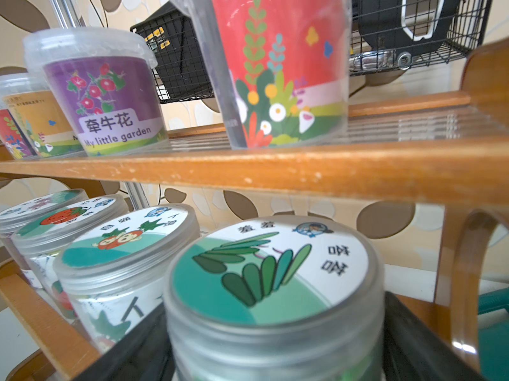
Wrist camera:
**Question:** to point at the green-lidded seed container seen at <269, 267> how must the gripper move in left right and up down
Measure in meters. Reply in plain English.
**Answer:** Aiming the tool tip at the green-lidded seed container seen at <269, 267> without moving forward requires 0.002 m left and 0.033 m up.

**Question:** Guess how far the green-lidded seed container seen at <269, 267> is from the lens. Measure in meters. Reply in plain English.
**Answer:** The camera's distance to the green-lidded seed container seen at <269, 267> comes out to 0.072 m.

